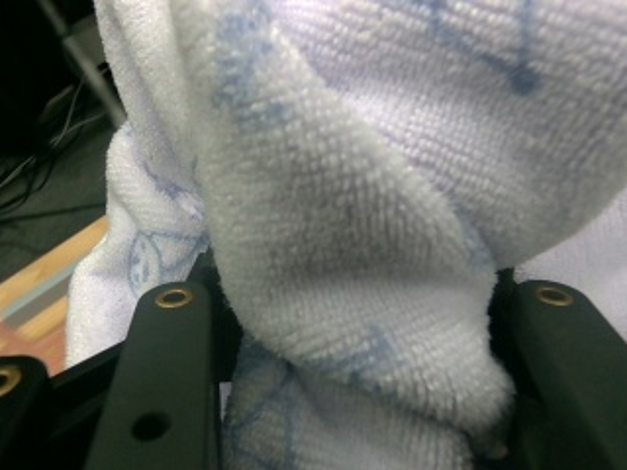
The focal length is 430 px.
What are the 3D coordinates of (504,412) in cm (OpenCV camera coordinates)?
(3.0, 2.8, 6.6)

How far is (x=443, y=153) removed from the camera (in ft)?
0.20

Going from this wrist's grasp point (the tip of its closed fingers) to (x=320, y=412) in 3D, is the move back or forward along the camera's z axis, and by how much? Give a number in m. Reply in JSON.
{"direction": "back", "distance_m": 0.036}

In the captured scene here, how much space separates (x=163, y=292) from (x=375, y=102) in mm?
50

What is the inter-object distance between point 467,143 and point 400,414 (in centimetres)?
4.3

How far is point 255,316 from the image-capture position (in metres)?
0.07

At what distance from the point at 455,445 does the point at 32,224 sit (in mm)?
1694

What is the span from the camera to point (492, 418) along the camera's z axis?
2.61 inches

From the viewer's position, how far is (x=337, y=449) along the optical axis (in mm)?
75

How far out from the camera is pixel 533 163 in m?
0.06

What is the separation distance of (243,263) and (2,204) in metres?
1.85

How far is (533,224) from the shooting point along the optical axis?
66mm

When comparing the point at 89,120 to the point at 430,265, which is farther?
the point at 89,120

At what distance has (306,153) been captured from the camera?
5.9 cm

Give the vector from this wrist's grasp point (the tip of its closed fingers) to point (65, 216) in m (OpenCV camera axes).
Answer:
(-0.854, -0.065, 1.323)

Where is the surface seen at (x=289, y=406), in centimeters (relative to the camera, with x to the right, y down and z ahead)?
(-0.4, 3.1, 7.7)

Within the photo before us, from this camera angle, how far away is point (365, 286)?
0.220 ft

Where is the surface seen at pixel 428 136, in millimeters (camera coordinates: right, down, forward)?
(16, -14, 61)

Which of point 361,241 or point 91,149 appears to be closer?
point 361,241

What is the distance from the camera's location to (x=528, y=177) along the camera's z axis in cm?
6.2

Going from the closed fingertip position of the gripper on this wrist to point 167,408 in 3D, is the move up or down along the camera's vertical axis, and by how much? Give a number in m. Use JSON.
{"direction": "down", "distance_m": 0.020}

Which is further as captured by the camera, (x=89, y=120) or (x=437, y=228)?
(x=89, y=120)

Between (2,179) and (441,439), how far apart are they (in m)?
1.99

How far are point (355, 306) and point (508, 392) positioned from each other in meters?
0.03

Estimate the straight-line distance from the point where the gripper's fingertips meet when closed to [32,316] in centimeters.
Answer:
27.5
